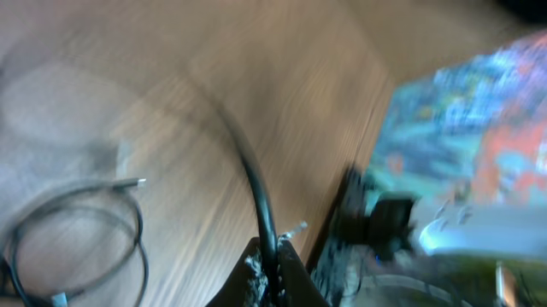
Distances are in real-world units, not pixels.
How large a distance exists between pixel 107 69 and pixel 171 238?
0.733 feet

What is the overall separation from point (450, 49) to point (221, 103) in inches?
26.21

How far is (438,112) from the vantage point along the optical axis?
0.89 meters

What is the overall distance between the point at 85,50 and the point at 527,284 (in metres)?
1.74

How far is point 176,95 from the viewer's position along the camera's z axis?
0.39 meters

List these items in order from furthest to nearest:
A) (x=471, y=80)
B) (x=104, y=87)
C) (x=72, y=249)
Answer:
(x=471, y=80)
(x=104, y=87)
(x=72, y=249)

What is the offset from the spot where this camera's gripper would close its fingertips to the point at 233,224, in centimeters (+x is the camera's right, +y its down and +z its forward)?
(-5.9, 7.0, 31.2)

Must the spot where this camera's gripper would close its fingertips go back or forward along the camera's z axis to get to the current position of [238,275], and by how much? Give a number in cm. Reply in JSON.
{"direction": "back", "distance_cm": 2.8}

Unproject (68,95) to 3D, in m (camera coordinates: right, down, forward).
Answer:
(-0.230, -0.065, 0.307)

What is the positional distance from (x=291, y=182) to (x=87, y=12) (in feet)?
1.24

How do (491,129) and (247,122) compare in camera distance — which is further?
(491,129)

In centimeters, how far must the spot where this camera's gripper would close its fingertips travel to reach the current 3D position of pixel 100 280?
28.9

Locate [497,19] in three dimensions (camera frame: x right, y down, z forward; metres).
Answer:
(0.528, -0.320, 0.650)

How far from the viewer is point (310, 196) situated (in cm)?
52.2

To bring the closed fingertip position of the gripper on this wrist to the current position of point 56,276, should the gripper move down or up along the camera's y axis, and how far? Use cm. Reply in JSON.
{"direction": "down", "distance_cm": 8.8}

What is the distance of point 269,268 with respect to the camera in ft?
0.27

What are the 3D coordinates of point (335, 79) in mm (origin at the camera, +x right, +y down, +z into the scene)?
(143, -175, 651)

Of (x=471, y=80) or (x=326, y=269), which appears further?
(x=471, y=80)

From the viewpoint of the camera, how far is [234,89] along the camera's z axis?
0.46m

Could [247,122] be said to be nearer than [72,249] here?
No

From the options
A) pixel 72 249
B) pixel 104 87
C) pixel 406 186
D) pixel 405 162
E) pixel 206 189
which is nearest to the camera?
pixel 72 249

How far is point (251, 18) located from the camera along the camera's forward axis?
51.3cm

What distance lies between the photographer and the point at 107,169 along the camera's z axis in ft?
1.04

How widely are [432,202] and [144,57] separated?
44.7 cm

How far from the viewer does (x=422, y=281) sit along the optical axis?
1.42 m

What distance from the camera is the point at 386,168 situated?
1184 millimetres

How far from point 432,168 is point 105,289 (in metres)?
1.11
